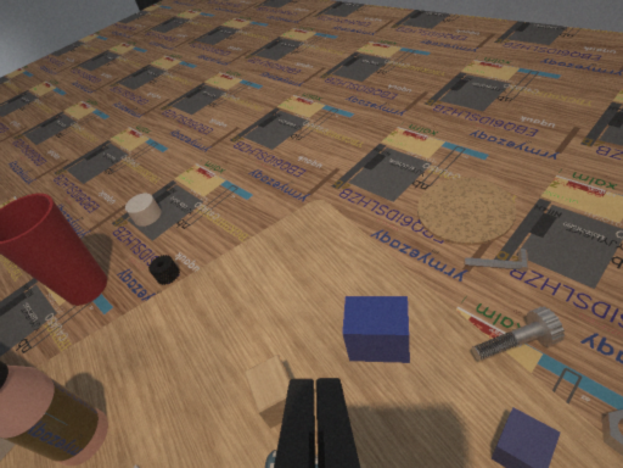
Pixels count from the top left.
depth of the gear @ (164, 269): 17 in
farther from camera (the coaster @ (466, 211) vs the bottle @ (48, 417)): the coaster
the hex key @ (499, 263) or the block @ (269, 389) farther away: the hex key
measured depth of the bolt @ (537, 328): 12 in
range offset the spot at pixel (510, 89) behind the spot at pixel (621, 179): 6 in
